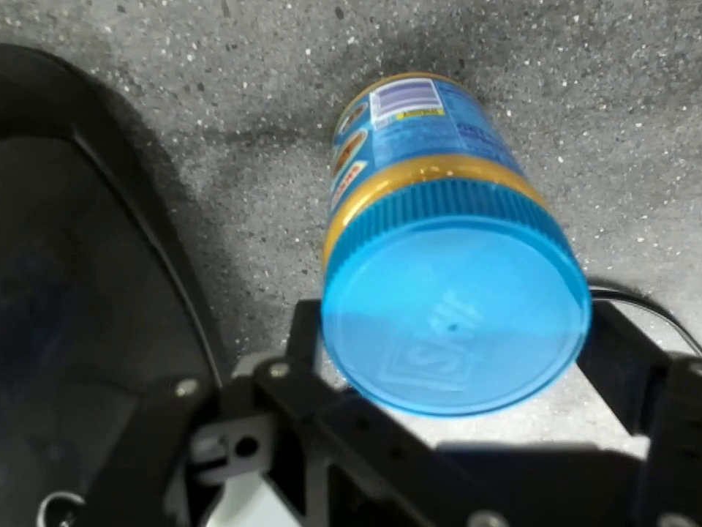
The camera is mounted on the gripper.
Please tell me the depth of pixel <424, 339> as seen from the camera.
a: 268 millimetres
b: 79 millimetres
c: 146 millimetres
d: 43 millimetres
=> c
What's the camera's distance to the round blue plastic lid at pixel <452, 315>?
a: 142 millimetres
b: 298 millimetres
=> a
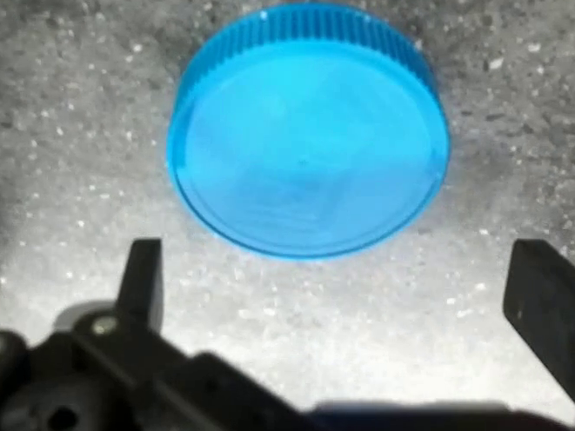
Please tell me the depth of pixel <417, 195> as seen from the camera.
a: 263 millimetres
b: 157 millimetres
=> b
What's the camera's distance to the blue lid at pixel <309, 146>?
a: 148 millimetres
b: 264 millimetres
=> a
